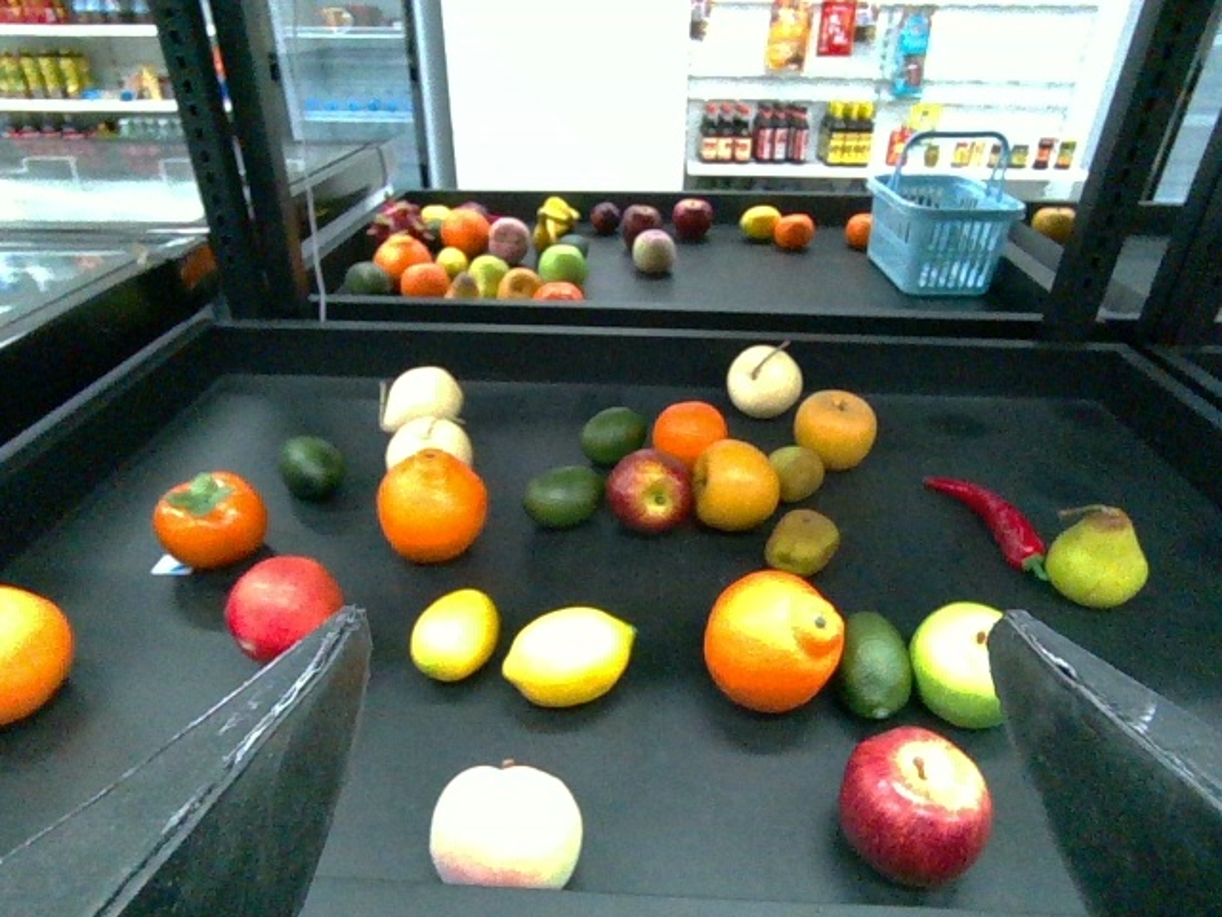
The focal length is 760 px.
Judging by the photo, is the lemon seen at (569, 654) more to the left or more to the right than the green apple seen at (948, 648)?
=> left
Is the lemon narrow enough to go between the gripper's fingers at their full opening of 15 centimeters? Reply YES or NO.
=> YES
